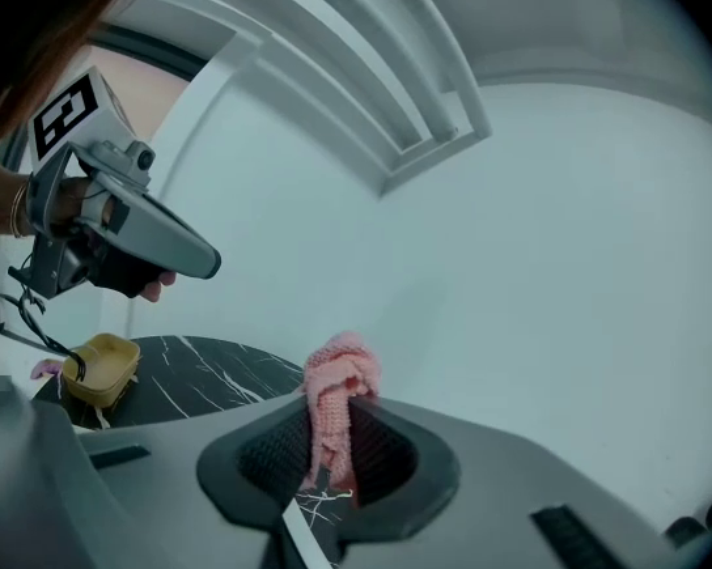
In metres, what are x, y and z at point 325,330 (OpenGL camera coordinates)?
(-0.176, -0.263, -1.105)

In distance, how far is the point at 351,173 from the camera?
999 mm

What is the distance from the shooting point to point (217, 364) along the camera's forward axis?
456mm

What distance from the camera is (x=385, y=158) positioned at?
3.631 ft

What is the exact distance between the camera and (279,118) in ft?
2.276

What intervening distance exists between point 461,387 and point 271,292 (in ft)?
2.874

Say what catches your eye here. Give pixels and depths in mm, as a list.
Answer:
- pink knitted cloth [344,369]: 90 mm

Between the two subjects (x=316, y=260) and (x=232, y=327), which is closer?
(x=232, y=327)

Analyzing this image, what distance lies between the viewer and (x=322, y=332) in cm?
109.3

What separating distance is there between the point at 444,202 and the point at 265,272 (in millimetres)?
882

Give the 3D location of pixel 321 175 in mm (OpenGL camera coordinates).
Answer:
(-161, 533, -899)

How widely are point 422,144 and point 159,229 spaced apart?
1.359 meters

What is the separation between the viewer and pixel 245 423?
5.8 centimetres

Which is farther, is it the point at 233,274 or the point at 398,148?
the point at 398,148

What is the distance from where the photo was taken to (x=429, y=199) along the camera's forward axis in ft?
2.989

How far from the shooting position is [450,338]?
67.2cm

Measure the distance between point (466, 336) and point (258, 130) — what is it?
1.139 meters

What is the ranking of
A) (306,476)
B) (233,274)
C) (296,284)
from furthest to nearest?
(296,284)
(233,274)
(306,476)
